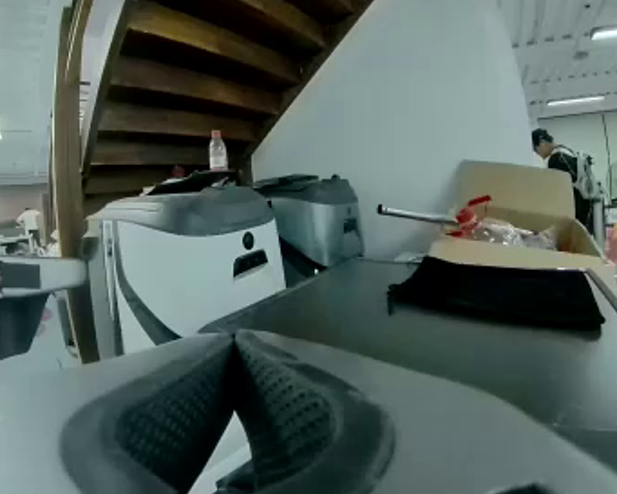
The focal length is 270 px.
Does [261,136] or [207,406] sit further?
[261,136]

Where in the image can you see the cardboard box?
(532, 218)

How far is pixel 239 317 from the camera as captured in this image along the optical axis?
450 millimetres

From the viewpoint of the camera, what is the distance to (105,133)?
1.07 meters

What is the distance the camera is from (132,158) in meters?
1.35

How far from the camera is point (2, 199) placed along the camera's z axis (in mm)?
3039

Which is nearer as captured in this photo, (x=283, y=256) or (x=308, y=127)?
(x=283, y=256)

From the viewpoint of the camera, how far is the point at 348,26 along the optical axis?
52.04 inches

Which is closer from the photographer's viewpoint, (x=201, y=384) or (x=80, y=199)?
(x=201, y=384)

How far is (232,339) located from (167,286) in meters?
0.62

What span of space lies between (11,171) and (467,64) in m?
6.52

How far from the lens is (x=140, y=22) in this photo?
70.4 cm

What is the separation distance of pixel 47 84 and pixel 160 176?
2.14m

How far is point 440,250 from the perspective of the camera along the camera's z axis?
78.2 centimetres

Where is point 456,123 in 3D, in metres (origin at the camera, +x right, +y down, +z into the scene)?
(0.792, -0.595, 1.296)

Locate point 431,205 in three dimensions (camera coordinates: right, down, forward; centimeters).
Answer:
(67.7, -20.9, 148.6)

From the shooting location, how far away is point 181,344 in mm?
96

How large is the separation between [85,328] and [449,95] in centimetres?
233.5
